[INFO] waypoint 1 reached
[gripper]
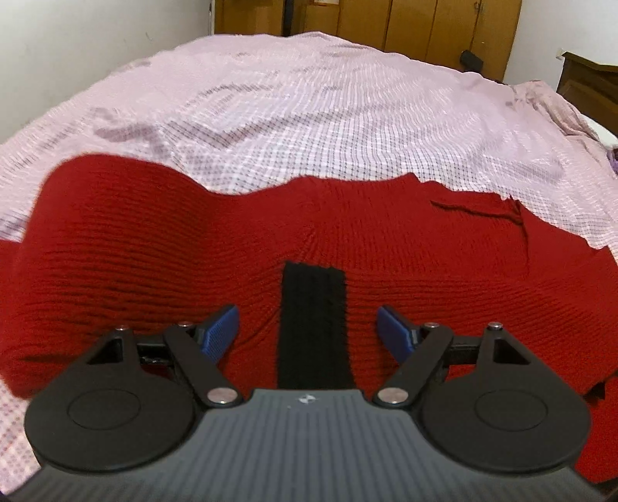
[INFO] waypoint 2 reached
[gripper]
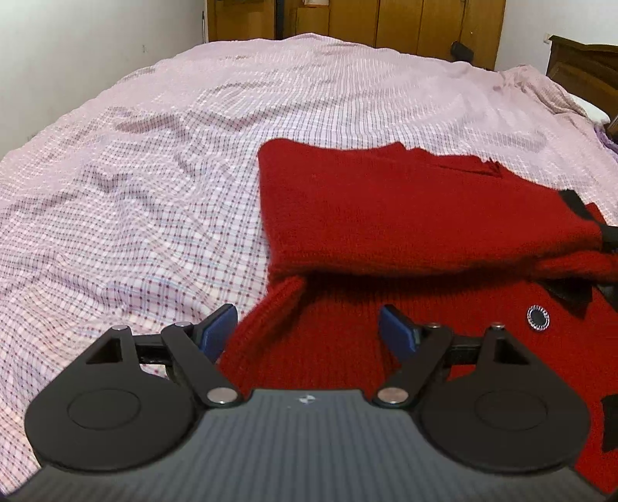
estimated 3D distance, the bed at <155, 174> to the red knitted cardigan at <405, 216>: 10 inches
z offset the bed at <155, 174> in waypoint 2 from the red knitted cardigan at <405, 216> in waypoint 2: 3 inches
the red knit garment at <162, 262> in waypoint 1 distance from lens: 5 inches
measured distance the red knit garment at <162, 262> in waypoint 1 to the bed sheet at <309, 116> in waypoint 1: 12 inches
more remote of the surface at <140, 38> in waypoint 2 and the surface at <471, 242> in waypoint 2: the surface at <140, 38> in waypoint 2
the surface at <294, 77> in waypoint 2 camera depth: 22 inches
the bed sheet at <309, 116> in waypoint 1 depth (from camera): 14 inches
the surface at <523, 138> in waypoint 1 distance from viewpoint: 19 inches
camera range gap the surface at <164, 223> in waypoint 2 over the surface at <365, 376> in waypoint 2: 3 inches
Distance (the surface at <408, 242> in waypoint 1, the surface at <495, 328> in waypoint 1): 5 inches
